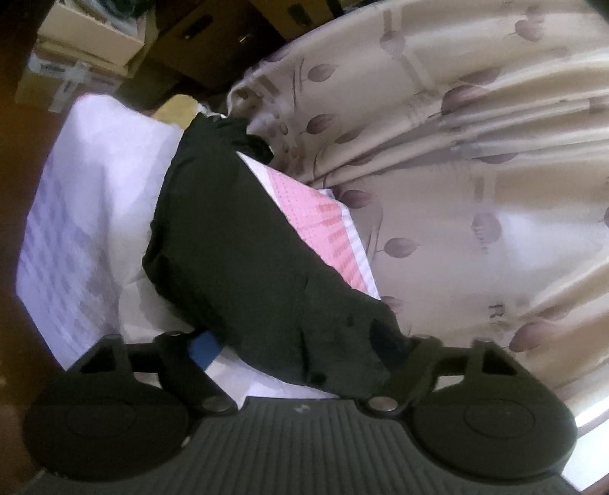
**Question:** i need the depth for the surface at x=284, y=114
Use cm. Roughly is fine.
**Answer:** 77

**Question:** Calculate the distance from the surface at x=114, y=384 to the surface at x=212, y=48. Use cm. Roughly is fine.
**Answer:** 81

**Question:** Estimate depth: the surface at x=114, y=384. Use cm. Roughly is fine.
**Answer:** 6

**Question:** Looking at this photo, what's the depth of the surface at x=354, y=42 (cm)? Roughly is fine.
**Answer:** 62

